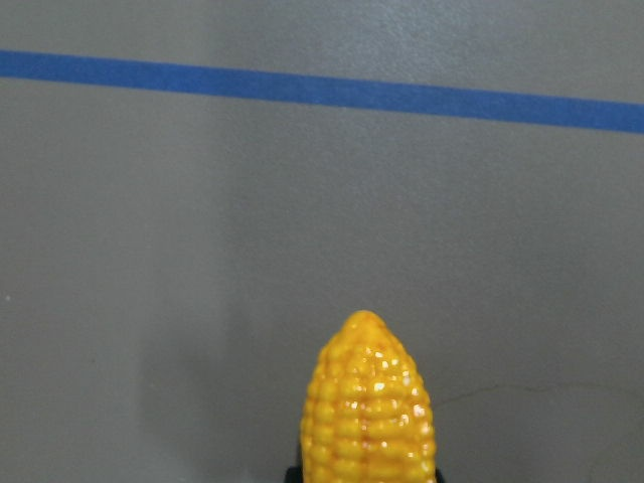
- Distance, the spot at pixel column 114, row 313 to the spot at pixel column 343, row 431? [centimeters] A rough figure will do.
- About 9cm
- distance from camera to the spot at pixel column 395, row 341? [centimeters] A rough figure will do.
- About 14cm
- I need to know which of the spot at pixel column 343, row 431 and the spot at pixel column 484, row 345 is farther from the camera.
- The spot at pixel column 484, row 345
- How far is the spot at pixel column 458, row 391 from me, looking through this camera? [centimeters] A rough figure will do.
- About 16cm
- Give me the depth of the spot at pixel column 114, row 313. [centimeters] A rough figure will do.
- About 16cm
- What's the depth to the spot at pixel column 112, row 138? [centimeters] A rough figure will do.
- About 17cm
